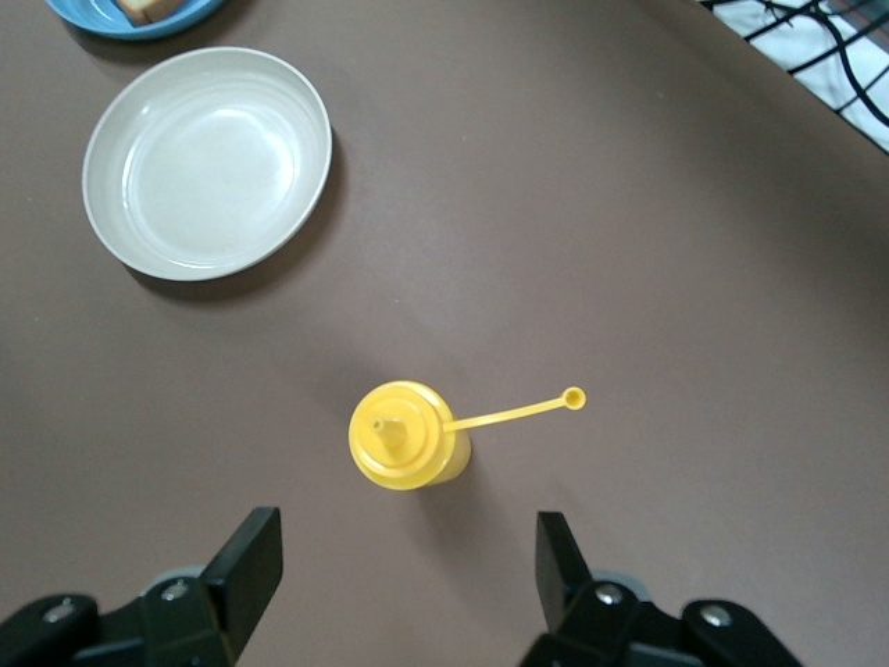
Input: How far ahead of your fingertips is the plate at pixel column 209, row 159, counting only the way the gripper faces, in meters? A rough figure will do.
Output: 0.29 meters
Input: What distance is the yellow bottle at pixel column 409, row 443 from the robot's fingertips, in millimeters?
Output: 58 millimeters
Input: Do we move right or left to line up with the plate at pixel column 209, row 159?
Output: left
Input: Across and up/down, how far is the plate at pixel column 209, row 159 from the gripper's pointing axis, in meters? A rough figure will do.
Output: 0.18 meters to the left, then 0.17 meters up
